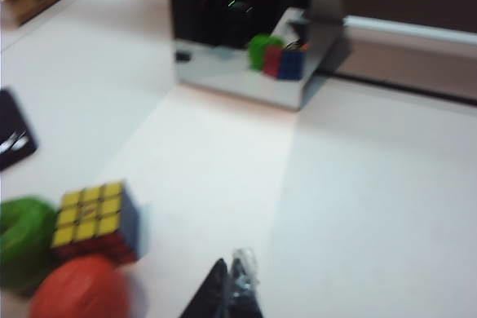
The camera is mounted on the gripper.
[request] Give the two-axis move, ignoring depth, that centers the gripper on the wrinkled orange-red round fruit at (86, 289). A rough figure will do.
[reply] Left 0.13 m / down 0.17 m
